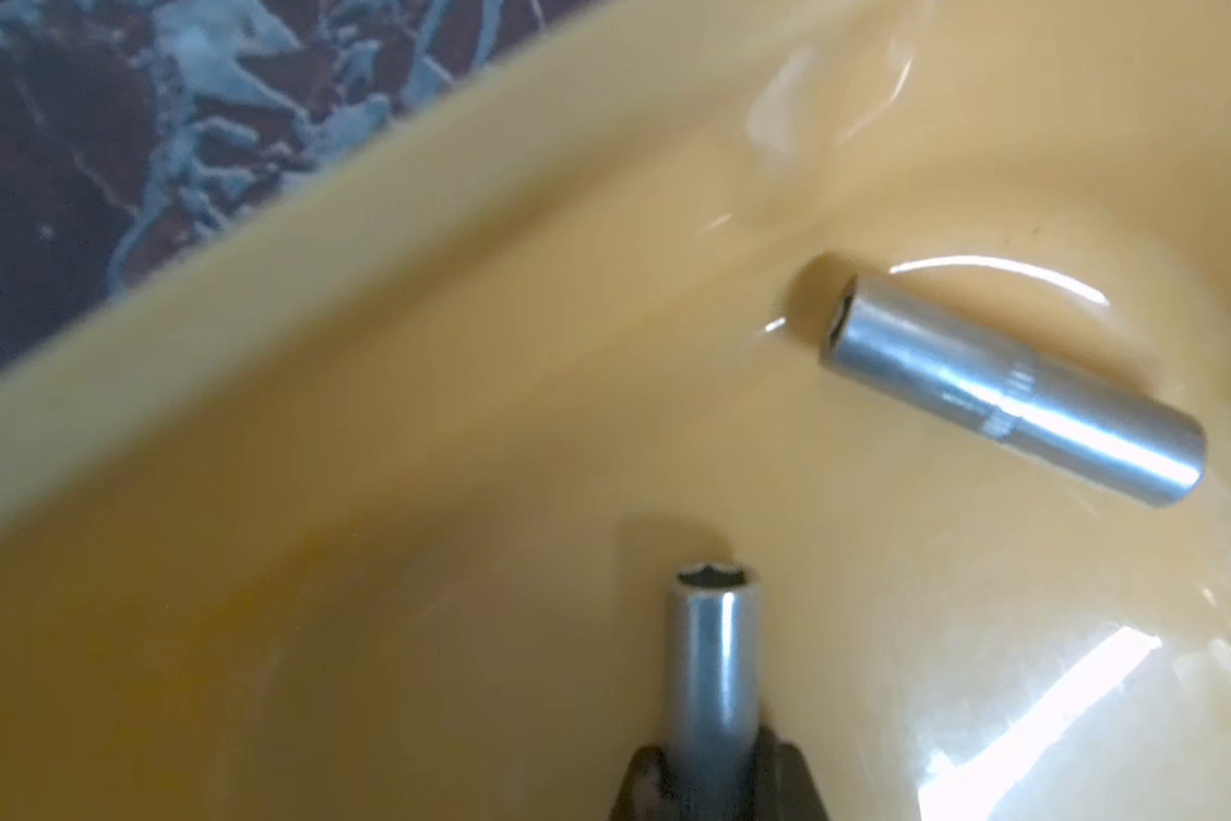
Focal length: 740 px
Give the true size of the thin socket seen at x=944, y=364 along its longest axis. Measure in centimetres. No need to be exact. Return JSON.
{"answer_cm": 5}
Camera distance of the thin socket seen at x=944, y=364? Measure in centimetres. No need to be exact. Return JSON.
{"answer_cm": 8}
